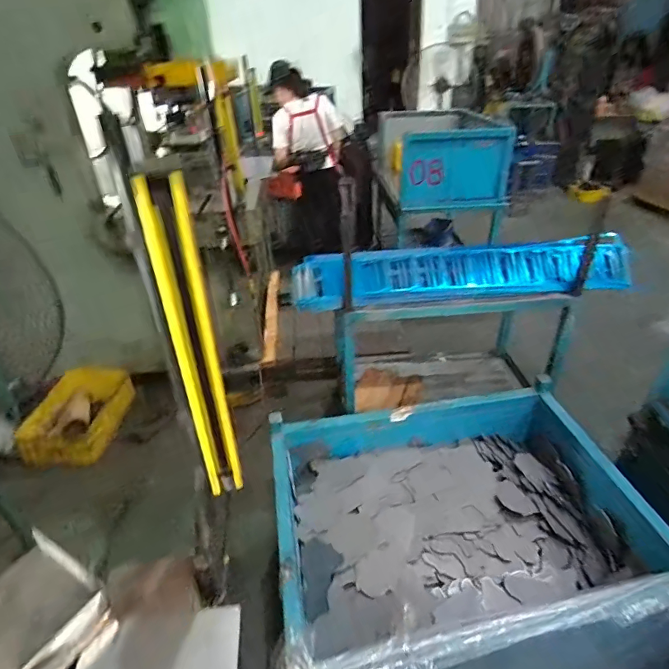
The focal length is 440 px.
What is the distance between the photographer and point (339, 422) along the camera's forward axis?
1.533m

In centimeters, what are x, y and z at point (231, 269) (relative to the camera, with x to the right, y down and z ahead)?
(-50.8, -32.1, 218.4)

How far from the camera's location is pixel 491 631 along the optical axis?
37.06 inches

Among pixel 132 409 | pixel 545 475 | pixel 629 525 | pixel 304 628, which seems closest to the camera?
pixel 304 628

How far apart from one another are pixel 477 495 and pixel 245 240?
127.5 centimetres

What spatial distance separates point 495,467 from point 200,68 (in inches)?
66.78

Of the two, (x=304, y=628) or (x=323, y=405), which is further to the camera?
(x=323, y=405)

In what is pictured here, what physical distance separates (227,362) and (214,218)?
2.507 feet

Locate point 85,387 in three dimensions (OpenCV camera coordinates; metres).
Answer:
(-1.291, 0.275, 2.303)

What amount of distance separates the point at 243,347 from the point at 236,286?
37.3 cm

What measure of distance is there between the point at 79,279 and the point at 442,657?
97.18 inches

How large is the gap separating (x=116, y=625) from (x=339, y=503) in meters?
0.807

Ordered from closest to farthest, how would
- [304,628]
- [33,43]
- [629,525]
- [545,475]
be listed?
[304,628] < [629,525] < [545,475] < [33,43]

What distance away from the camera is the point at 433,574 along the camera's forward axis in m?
1.167

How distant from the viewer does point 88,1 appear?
168.3cm

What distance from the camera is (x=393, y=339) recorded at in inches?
101.40

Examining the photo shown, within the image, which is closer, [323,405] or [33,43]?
[33,43]

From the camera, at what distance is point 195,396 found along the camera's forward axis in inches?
24.09

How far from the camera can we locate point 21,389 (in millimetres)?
2368

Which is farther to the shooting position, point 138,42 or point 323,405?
point 323,405

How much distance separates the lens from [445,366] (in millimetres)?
2551

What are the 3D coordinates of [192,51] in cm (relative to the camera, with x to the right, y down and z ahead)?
(-65.9, -131.2, 206.1)

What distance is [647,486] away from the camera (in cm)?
153.7
